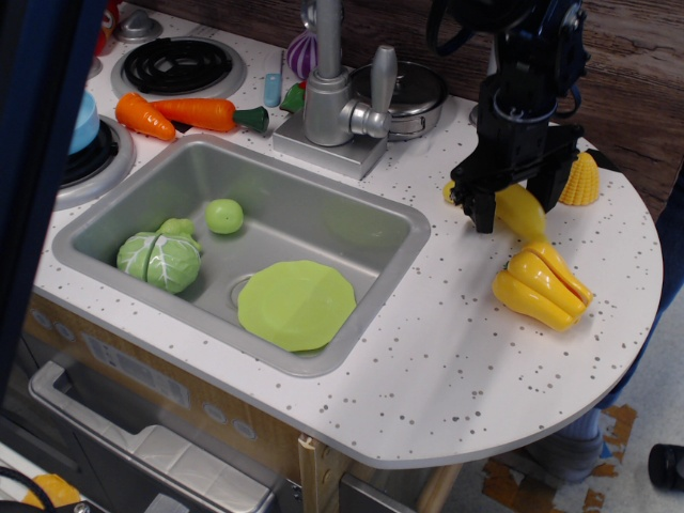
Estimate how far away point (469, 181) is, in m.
0.458
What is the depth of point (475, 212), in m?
0.468
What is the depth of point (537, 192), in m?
0.506
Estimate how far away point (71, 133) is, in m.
0.152
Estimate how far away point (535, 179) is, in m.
0.499
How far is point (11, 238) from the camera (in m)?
0.153
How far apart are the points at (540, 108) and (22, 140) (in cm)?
33.2
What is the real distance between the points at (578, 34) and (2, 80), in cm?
32.6
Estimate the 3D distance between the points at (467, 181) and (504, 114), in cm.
6.1
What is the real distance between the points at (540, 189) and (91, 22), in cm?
41.2
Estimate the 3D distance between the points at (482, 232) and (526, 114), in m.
0.107
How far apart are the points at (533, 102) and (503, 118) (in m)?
0.022
